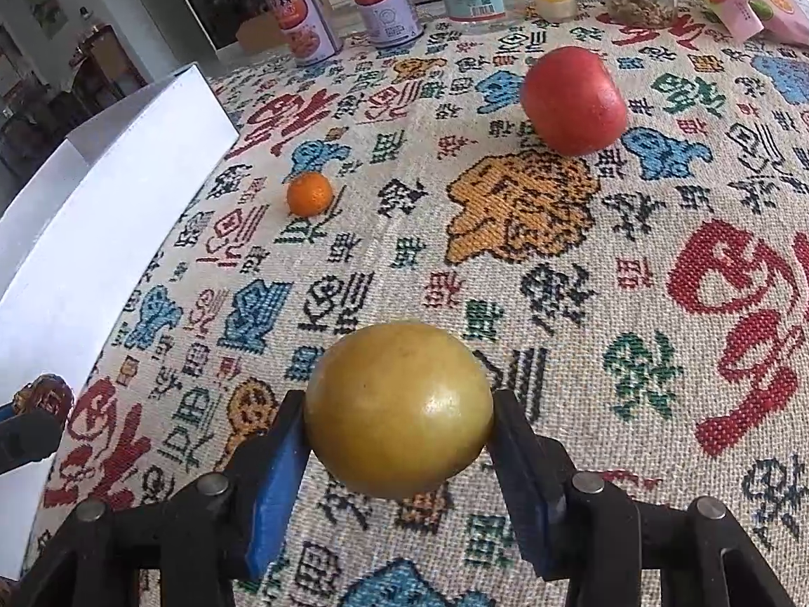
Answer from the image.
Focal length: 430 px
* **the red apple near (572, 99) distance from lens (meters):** 0.203
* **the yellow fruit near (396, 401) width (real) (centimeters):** 4.4
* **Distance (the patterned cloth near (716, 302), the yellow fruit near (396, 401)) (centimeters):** 16.1
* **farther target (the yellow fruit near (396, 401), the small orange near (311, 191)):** small orange
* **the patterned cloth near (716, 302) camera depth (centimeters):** 15.8
